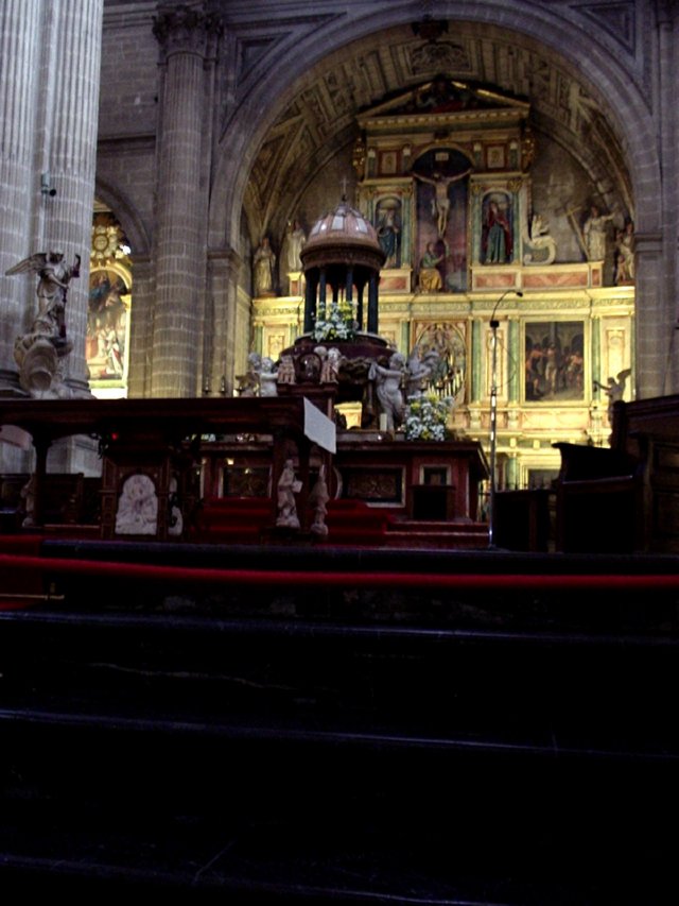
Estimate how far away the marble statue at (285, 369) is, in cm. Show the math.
Edge pixels: (286, 354), (286, 385)
Actual size ~ 34.3 cm
Apparent size = 385 - 354 = 31 px
Focal length ~ 940 px
Distance = focal length * actual size / apparent size = 940 * 34.3 / 31 = 1040.1 cm
